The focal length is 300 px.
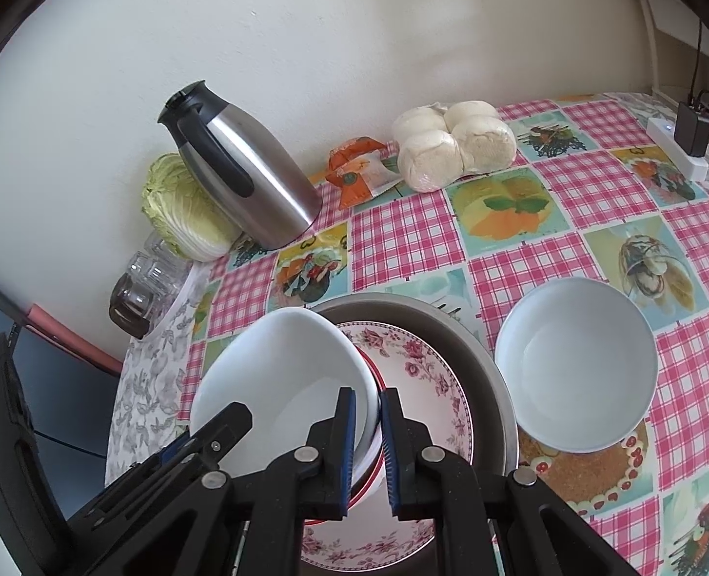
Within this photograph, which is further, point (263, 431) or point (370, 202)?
point (370, 202)

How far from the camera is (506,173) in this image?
0.313 m

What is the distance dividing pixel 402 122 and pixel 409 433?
0.384 meters

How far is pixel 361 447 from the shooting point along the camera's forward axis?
0.343ft

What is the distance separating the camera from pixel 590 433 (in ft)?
0.396

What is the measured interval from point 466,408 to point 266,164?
0.361m

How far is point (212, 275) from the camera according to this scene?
512 millimetres

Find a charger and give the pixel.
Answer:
[682, 139]

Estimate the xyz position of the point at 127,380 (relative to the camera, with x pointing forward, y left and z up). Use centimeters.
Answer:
(51.0, 51.8, -19.2)

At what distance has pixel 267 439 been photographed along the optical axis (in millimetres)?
158

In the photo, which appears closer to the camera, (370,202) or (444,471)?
(444,471)

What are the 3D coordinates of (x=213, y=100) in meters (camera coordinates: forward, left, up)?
(0.299, 0.180, 0.246)

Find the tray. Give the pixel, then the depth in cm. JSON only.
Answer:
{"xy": [483, 364], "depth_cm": 16.0}

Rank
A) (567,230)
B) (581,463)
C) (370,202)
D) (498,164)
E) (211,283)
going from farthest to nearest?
(211,283)
(370,202)
(498,164)
(567,230)
(581,463)

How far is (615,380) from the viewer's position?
0.135 metres

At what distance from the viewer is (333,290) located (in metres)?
0.340

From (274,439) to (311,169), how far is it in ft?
1.668

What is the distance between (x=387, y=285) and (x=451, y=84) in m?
0.392

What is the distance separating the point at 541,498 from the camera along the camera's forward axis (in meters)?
0.048

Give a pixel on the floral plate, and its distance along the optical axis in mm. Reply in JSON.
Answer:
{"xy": [423, 368], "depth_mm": 193}
